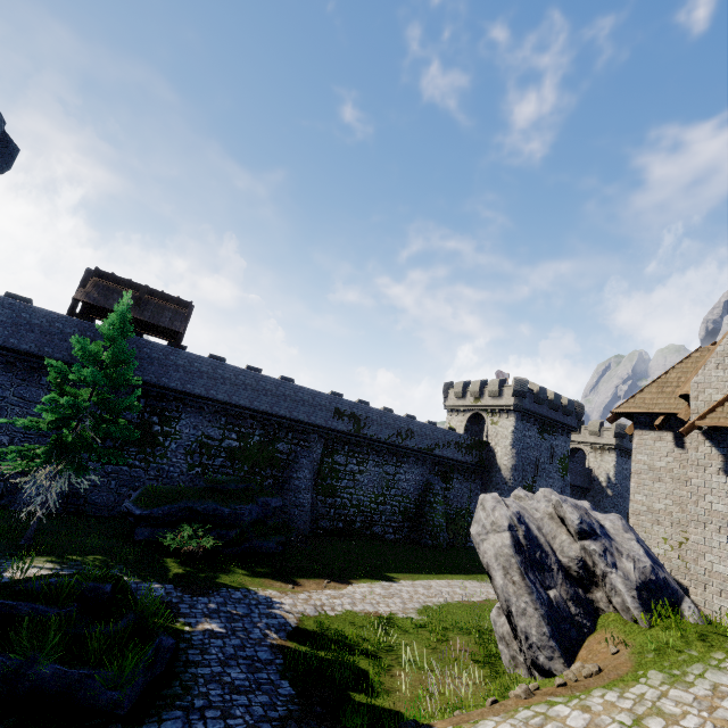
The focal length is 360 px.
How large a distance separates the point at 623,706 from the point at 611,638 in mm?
3043

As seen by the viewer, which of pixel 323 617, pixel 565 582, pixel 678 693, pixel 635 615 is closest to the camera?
pixel 678 693

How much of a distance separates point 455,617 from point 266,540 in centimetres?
1017

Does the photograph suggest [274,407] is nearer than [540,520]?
No

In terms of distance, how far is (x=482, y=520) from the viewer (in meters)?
11.4

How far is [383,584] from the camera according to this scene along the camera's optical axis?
19031 mm

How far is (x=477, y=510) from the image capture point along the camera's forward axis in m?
12.5

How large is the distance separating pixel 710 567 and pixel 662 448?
5087mm

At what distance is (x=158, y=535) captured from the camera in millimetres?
17312

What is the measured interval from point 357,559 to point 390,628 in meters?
8.99

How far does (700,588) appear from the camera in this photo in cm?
946

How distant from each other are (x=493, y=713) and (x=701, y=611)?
5761mm

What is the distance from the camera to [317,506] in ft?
92.3

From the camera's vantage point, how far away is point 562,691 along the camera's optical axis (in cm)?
724

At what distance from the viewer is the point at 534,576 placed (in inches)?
398

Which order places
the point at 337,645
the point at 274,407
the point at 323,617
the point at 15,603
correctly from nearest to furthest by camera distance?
the point at 15,603 → the point at 337,645 → the point at 323,617 → the point at 274,407

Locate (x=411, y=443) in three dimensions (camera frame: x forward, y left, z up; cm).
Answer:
(3266, -424, -709)

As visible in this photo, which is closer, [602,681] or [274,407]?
[602,681]

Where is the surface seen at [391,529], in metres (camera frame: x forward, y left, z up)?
(31.38, -2.40, -14.27)

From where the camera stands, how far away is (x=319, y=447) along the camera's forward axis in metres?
28.7

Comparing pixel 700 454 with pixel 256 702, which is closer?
pixel 256 702

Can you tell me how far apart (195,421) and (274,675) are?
17617 mm

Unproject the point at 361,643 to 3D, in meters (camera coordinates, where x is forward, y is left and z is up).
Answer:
(12.62, 0.10, -9.69)
